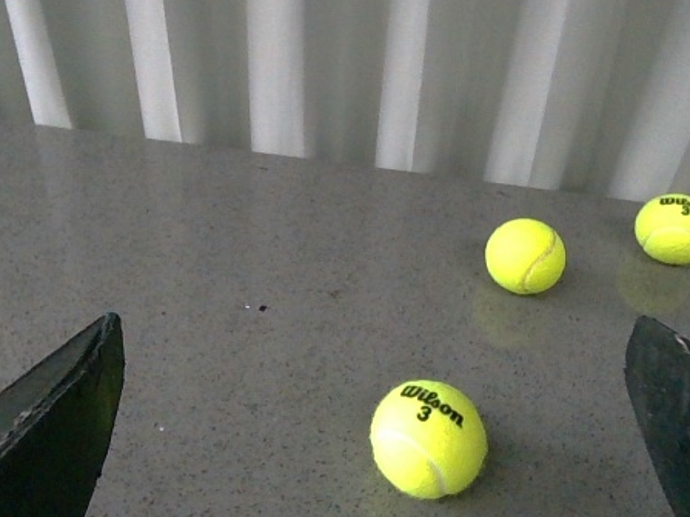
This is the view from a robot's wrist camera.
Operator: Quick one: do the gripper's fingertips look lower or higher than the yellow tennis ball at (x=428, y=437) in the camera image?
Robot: higher
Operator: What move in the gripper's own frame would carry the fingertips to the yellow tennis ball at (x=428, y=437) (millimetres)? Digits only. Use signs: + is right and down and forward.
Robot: (56, 212, 157)
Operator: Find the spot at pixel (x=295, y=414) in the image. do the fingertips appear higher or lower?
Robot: higher
